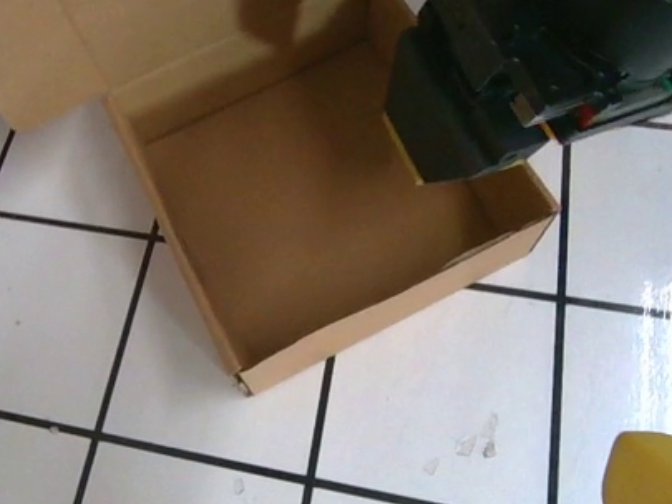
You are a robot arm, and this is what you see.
[request] Estimate the distance between the camera and pixel (136, 37).
[reply] 28.0 cm
[request] distance from camera to pixel (326, 415)?
[reply] 29.9 cm
[request] Pick the farther one: pixel (223, 428) or pixel (500, 103).
[reply] Pixel (223, 428)
[request] Compare the depth of pixel (571, 365) and pixel (637, 85). Which is farther?
[reply] Pixel (571, 365)
[request] Quick one: depth of pixel (472, 199)?
[reply] 33.3 cm
